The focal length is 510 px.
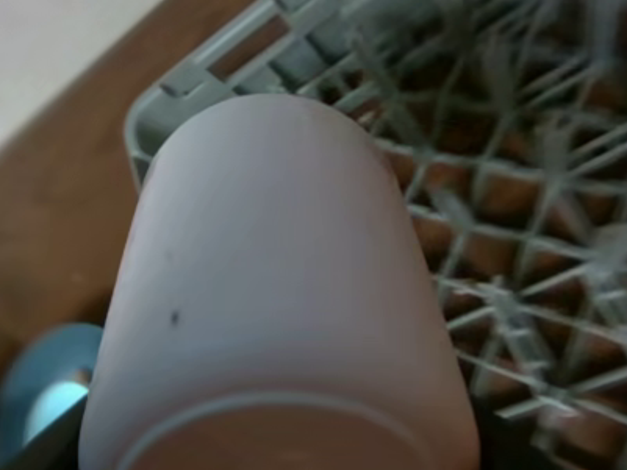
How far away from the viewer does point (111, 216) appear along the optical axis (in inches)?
18.09

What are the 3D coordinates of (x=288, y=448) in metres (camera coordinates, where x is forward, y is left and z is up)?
(0.067, 0.003, -0.029)

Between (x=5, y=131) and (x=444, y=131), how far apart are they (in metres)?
0.495

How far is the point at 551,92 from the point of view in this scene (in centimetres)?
31.0

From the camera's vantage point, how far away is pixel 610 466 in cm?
27.7

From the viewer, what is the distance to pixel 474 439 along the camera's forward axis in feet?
0.255

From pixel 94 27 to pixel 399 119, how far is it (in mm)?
355

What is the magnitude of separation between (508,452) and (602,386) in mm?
240

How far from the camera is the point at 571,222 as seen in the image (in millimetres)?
296

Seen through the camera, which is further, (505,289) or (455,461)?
(505,289)

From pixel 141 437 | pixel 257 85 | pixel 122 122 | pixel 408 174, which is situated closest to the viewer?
pixel 141 437

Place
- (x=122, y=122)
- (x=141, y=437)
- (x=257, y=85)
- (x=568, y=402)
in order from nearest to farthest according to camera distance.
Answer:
(x=141, y=437) → (x=568, y=402) → (x=257, y=85) → (x=122, y=122)

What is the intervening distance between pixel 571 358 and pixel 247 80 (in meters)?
0.271

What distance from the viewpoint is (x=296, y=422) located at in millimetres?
65

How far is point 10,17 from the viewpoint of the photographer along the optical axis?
465mm

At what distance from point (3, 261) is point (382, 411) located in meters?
0.559

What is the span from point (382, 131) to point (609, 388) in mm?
202

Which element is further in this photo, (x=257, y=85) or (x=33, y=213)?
(x=33, y=213)

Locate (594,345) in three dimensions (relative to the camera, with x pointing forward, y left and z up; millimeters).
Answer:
(285, -149, -59)

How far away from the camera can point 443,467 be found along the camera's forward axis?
0.073m

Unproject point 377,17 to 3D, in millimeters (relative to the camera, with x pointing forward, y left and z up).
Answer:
(358, -43, 150)

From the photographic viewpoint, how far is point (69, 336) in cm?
42.1

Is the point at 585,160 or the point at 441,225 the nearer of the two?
the point at 585,160
